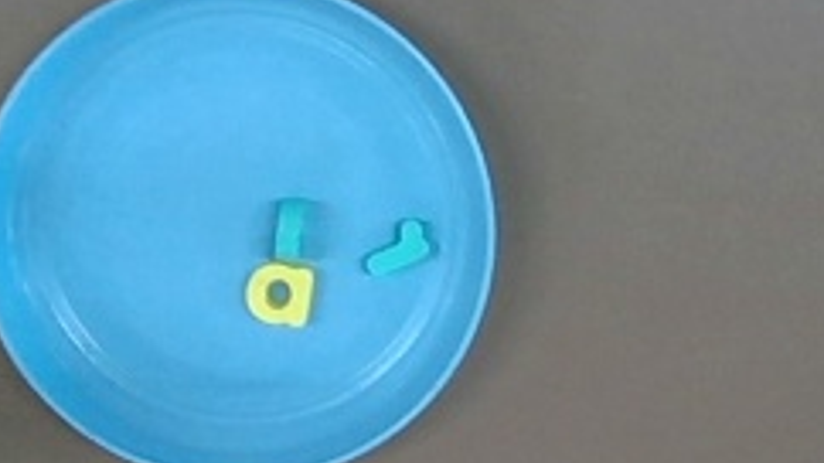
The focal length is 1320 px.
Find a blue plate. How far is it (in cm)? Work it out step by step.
Location: (199, 103)
Opposite edges: (51, 43), (420, 411)
Size in the image = √((420 - 51)² + (411 - 43)²) = 521 px
True size ≈ 19.9 cm
Depth = focal length · true size / size in the image = 1320 · 19.9 / 521 = 50.4 cm
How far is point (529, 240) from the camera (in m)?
0.53
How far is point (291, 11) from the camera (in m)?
0.50
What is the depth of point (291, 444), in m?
0.53
